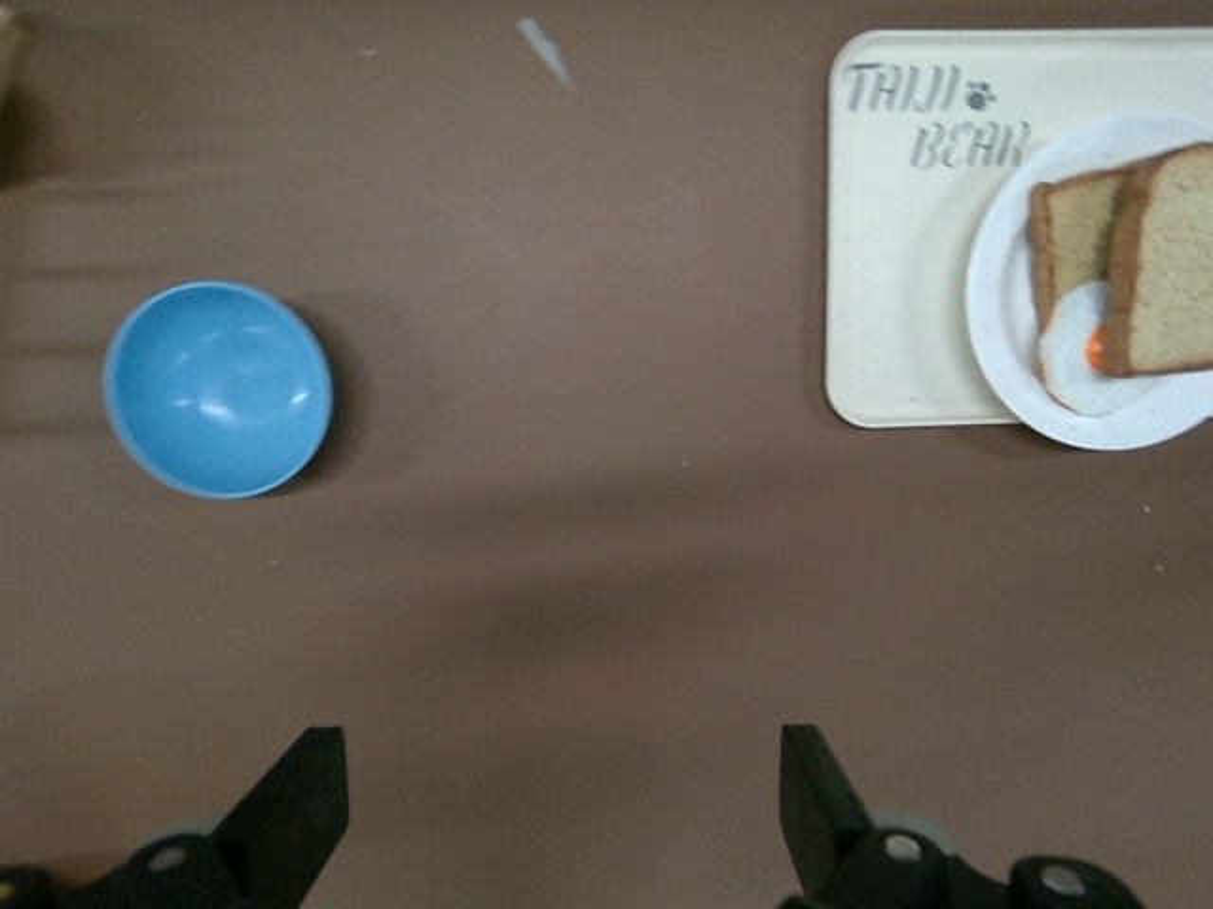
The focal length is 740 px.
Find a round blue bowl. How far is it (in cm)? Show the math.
Pixel: (217, 374)
Edge pixels: (105, 390), (330, 390)
Size in the image = 330 − 105 = 225 px
Actual size ≈ 13.8 cm
Depth = focal length × actual size / size in the image = 740 × 13.8 / 225 = 45.4 cm
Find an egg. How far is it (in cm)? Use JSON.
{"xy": [1071, 339], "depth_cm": 49.6}
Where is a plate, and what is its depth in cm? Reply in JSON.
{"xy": [999, 311], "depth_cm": 51.3}
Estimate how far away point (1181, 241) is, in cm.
45.9
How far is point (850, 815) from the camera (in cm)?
11.5
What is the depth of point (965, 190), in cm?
51.0
